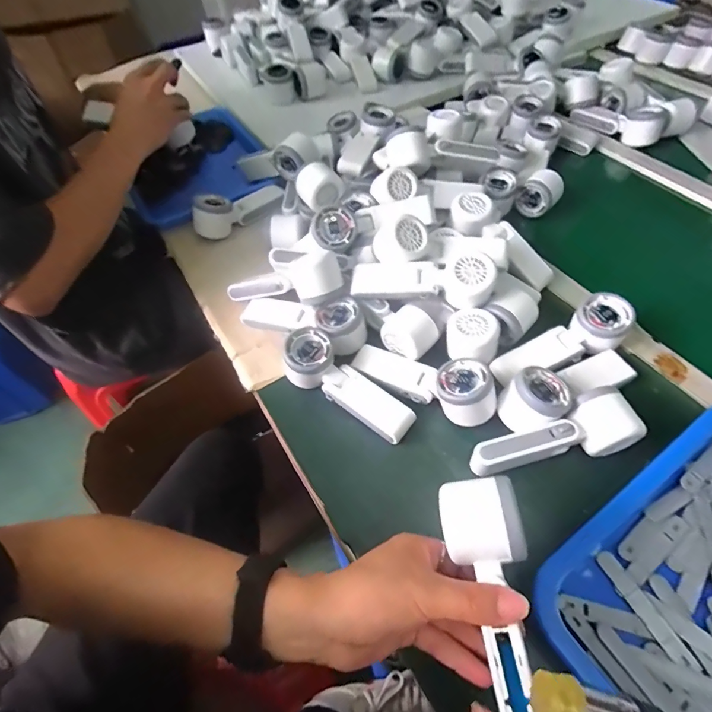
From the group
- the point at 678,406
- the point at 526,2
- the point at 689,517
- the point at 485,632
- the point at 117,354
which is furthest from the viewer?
the point at 526,2

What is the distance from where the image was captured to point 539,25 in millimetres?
978

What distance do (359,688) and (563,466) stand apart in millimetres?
400

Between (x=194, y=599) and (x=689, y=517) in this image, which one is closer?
(x=194, y=599)

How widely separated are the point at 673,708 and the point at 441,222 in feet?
1.828

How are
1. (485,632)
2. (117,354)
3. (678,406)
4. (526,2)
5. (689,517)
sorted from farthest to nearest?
(526,2), (117,354), (678,406), (689,517), (485,632)

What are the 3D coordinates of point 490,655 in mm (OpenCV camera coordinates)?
(83, 185, 249)

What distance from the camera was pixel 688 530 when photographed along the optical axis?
36.5 centimetres

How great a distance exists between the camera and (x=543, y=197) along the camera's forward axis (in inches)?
24.69

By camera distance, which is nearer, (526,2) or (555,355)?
(555,355)

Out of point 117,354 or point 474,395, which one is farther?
point 117,354

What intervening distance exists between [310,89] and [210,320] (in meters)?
0.599

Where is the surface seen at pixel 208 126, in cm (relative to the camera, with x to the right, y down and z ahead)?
(-32.6, -50.8, 88.8)

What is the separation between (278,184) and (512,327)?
479mm

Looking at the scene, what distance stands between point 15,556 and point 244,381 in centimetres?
26.5

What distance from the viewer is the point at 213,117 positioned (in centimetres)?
92.7

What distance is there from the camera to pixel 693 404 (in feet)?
1.451

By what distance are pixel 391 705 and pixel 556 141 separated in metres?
0.922

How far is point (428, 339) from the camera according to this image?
0.474m

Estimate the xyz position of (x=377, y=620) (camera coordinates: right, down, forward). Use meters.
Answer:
(0.013, 0.165, 0.251)

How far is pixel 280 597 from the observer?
0.263 m

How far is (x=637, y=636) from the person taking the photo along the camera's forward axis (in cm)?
32.7

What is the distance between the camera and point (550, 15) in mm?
959
